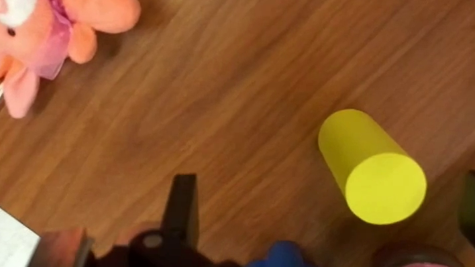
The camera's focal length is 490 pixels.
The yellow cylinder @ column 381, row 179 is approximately 0.028 m in width.
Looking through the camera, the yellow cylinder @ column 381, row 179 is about 0.177 m away.
